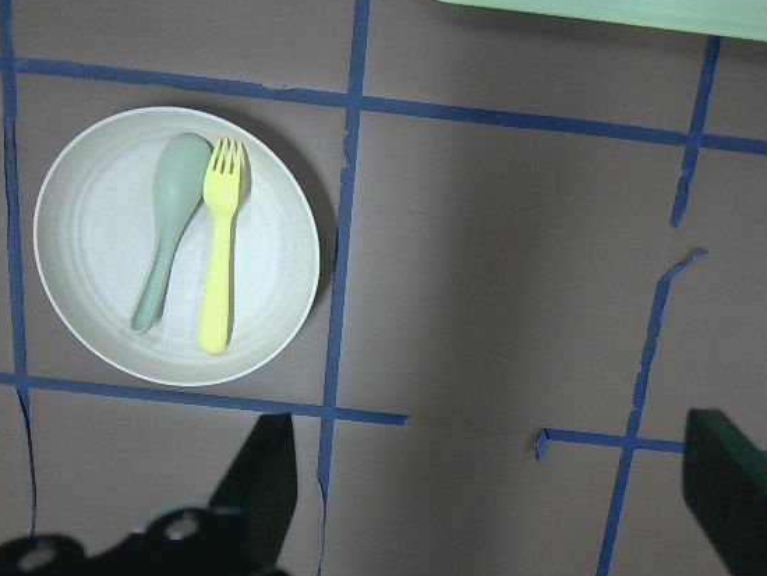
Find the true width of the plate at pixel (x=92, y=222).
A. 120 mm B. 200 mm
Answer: B
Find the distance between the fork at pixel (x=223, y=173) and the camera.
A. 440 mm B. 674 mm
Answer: A
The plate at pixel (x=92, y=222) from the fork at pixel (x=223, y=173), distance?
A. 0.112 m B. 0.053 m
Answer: A
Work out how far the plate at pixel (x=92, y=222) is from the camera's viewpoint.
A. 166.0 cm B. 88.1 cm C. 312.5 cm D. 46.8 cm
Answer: D
